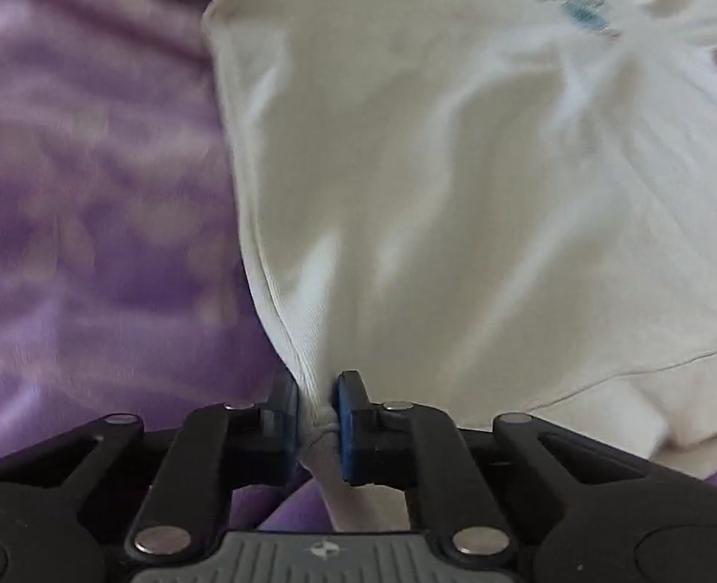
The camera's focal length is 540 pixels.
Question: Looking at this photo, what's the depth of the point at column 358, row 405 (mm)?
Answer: 116 millimetres

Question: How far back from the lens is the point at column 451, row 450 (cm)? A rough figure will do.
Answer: 9 centimetres

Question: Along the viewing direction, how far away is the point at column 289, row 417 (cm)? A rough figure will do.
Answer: 11 centimetres

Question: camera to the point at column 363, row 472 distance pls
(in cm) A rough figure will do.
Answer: 10 centimetres

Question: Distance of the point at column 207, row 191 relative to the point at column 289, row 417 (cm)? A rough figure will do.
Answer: 15 centimetres

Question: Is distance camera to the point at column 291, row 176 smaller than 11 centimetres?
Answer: no

